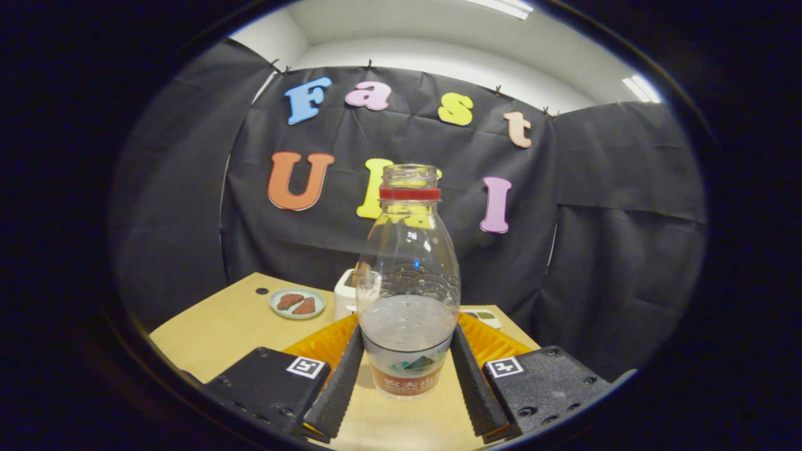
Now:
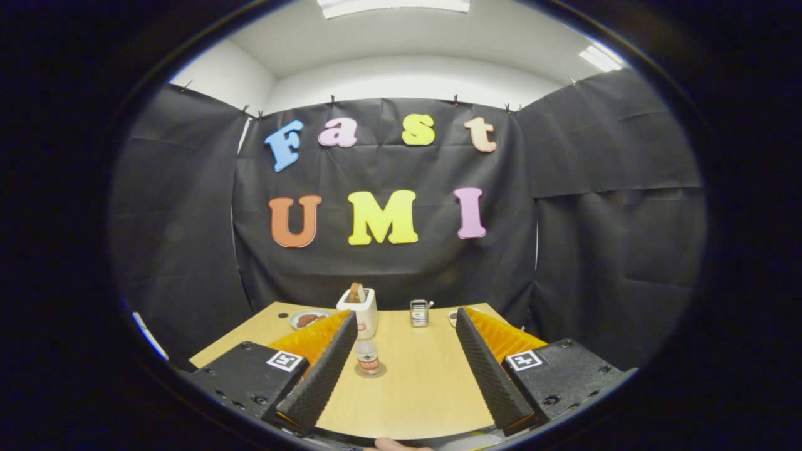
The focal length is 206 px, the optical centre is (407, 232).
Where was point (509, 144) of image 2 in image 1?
[542, 145]
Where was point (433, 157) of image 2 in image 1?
[466, 139]
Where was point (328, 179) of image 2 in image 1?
[346, 139]
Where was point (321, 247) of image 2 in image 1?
[322, 213]
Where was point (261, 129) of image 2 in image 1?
[284, 83]
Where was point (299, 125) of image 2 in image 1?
[327, 82]
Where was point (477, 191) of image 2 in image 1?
[507, 184]
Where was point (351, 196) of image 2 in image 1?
[369, 162]
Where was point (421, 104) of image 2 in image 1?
[462, 86]
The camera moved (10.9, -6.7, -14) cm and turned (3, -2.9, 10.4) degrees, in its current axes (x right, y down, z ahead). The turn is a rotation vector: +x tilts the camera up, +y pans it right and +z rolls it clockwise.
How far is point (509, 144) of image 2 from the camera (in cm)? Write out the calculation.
Match in image 1: (542, 145)
Lens distortion: too large to triangulate
Estimated depth ≈ 109.5 cm
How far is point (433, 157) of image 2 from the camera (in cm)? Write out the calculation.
Match in image 1: (466, 139)
Lens distortion: too large to triangulate
Estimated depth ≈ 107.6 cm
